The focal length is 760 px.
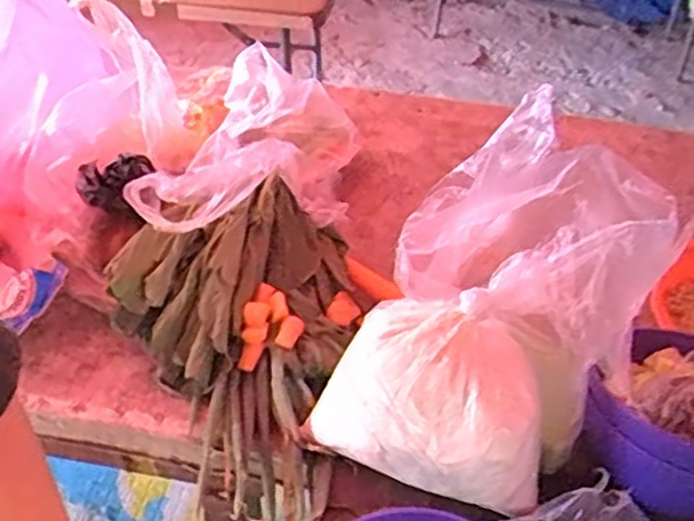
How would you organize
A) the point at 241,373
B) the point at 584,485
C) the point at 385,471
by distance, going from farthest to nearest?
the point at 241,373
the point at 385,471
the point at 584,485

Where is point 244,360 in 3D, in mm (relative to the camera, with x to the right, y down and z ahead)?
(-86, 83, 635)

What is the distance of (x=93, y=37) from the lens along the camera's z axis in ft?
2.377

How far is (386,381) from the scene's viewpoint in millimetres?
519

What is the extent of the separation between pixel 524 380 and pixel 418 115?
0.542 m

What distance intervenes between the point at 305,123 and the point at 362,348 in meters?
0.323

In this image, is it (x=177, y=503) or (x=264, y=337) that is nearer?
(x=264, y=337)

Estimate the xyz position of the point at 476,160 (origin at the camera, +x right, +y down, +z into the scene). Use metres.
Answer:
(0.119, -0.092, 0.697)

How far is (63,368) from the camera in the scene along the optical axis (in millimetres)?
650

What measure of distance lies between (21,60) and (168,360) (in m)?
0.288

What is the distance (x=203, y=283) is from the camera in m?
0.643

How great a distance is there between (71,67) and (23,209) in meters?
0.137

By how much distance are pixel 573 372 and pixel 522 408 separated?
0.213 feet

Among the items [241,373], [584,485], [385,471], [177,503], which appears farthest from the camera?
[177,503]

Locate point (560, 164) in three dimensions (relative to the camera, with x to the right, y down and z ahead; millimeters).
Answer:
(162, -73, 576)

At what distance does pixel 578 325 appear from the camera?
546 millimetres

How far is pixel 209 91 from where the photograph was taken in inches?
35.40

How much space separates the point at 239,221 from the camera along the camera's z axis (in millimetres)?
683

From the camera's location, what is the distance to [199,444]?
59.4 centimetres

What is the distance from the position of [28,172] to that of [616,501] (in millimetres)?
543

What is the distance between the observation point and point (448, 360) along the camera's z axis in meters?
0.516

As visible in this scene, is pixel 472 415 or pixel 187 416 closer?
pixel 472 415

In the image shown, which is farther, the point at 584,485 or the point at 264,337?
the point at 264,337
